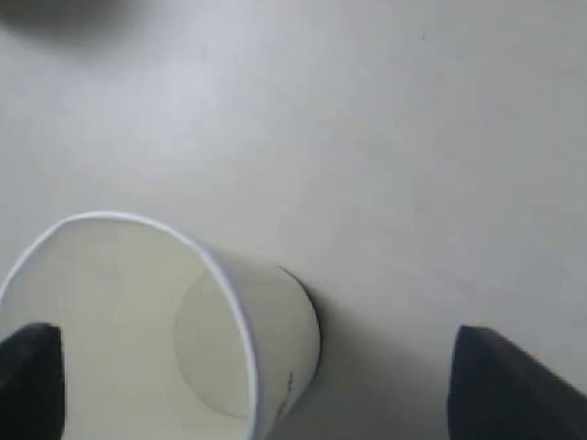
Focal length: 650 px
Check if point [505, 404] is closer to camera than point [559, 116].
yes
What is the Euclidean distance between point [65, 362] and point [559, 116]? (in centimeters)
16.1 centimetres
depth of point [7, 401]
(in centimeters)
8.7 centimetres
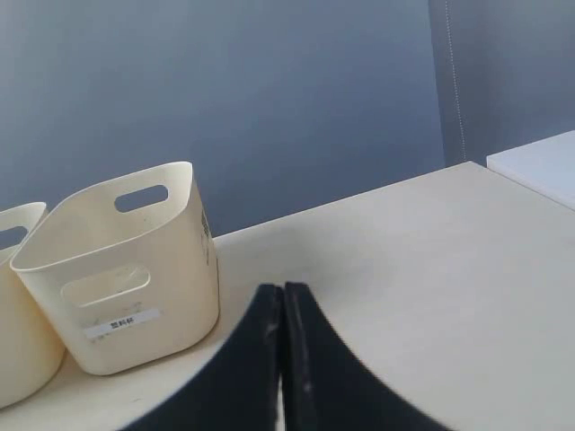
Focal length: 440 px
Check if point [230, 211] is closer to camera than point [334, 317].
no
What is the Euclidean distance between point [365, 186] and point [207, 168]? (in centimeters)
36.4 centimetres
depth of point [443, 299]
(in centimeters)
43.3 centimetres
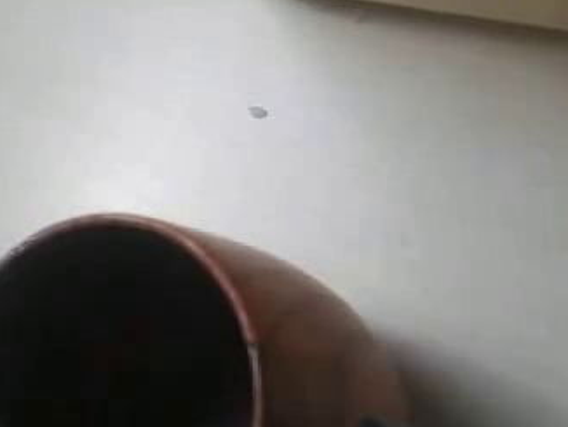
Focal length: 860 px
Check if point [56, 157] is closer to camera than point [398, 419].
no
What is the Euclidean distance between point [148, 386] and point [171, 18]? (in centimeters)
11.8 centimetres
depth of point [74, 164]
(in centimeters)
25.2 centimetres
